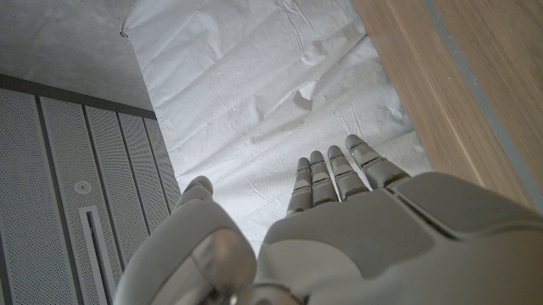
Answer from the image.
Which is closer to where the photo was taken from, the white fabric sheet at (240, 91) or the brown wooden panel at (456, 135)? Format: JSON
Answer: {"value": "brown wooden panel"}
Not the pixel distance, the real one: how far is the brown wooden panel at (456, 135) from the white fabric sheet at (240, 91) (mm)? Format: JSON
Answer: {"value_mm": 627}
